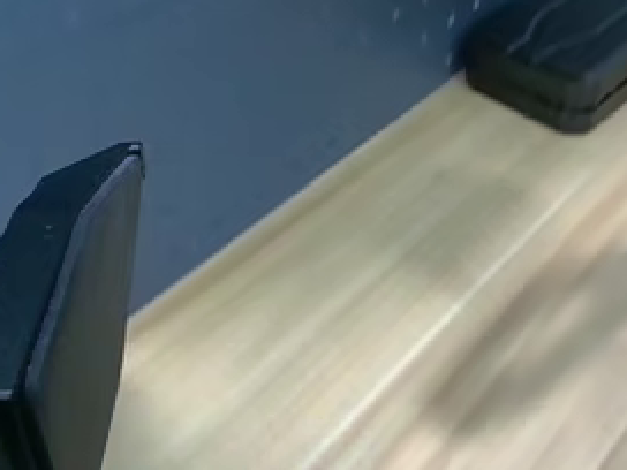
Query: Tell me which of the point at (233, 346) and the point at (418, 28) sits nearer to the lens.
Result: The point at (233, 346)
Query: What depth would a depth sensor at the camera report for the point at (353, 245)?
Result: 0.416 m
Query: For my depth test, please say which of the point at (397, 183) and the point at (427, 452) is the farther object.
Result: The point at (397, 183)
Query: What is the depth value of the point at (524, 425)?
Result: 0.349 m
